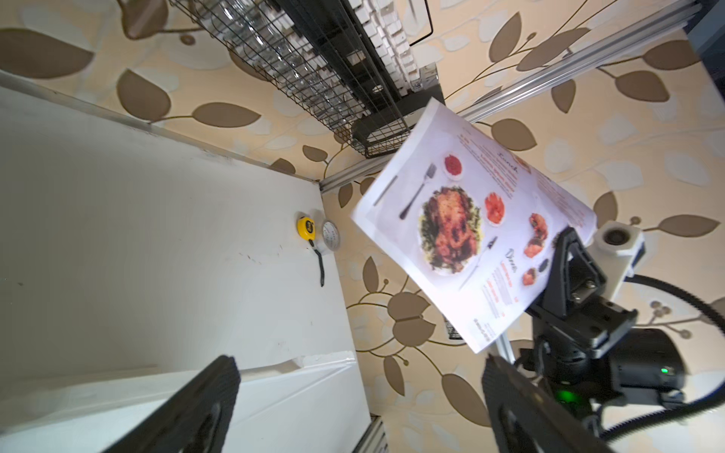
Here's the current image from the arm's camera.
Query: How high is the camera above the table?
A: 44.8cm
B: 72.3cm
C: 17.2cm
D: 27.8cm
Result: A
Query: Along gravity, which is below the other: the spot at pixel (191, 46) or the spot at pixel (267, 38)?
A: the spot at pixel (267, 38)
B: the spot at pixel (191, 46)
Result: B
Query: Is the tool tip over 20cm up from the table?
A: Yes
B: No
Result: A
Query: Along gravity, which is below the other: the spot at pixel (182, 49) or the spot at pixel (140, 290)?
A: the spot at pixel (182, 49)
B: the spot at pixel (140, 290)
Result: B
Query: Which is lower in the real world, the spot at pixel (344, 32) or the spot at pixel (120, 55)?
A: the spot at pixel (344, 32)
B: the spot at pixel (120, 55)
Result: B
